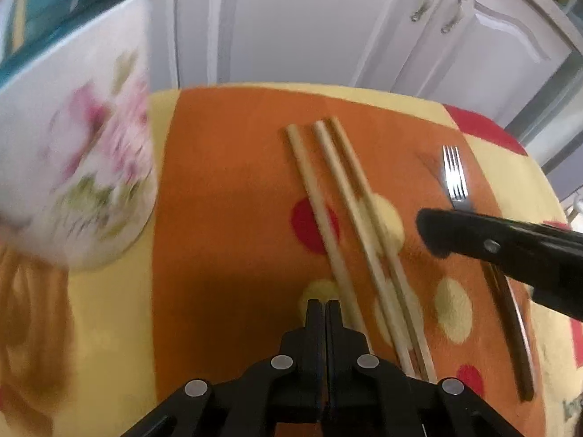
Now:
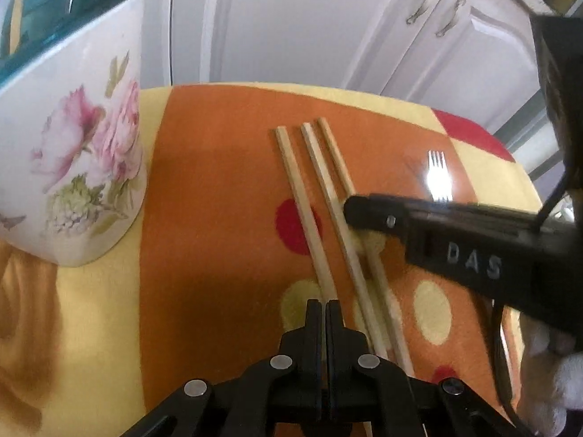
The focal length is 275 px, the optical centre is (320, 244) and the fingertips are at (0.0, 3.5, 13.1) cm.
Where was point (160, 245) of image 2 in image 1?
[173, 249]
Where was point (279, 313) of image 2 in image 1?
[297, 313]
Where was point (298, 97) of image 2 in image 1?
[309, 96]
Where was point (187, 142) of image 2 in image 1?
[197, 144]
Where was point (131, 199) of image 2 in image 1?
[142, 202]
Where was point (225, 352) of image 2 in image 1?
[241, 354]
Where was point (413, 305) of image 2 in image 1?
[434, 303]
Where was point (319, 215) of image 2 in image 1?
[336, 214]
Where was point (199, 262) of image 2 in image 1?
[213, 264]
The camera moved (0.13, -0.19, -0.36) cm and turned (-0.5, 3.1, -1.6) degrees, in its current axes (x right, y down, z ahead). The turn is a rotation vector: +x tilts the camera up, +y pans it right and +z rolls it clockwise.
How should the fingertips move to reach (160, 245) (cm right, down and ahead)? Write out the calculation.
Same point in image 1: (173, 249)
Lens distortion: too large to triangulate
Depth by eye ~ 12.7 cm
Right of the camera ~ -8.4 cm
Down from the camera ~ 0.1 cm
From the fingertips = (right, down, depth) - fingertips = (-8.4, 0.1, 12.7) - (0.0, 3.5, 13.1) = (-8.4, -3.4, -0.4) cm
If I closed now, would that point be between the fingertips? no
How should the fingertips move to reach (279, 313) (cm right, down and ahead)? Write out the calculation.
Same point in image 1: (297, 313)
Lens distortion: small
Without the rotation = (297, 313) rotated by (0.5, -3.1, 1.6) degrees = (280, 310)
Parallax in y = 310 - 313 = -3 px, too small to triangulate
Depth by eye ~ 13.3 cm
Right of the camera ~ -2.1 cm
Down from the camera ~ 3.5 cm
From the fingertips = (right, down, depth) - fingertips = (-2.1, 3.5, 13.3) - (0.0, 3.5, 13.1) = (-2.1, 0.0, 0.2) cm
If I closed now, would that point be between the fingertips? maybe
